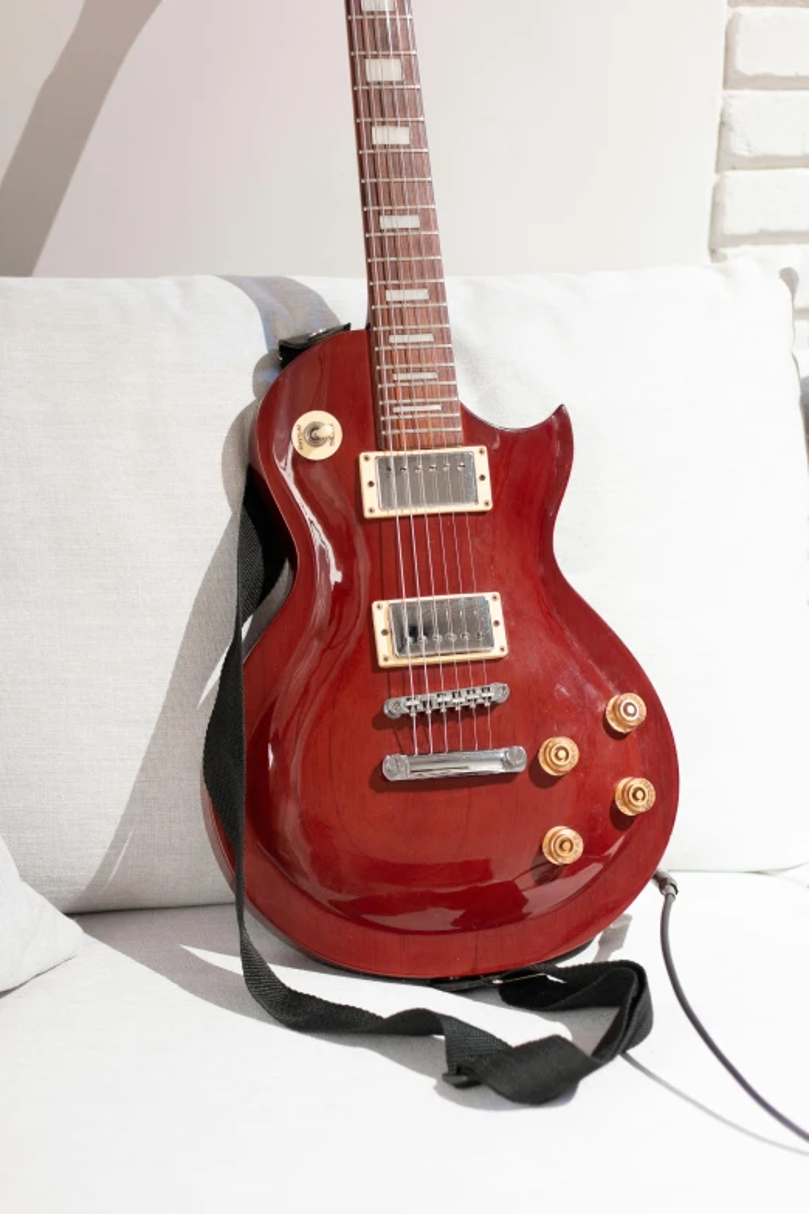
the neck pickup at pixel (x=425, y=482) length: 9.0cm.
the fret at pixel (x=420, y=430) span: 5.6cm.
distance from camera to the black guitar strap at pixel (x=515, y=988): 112.3cm.
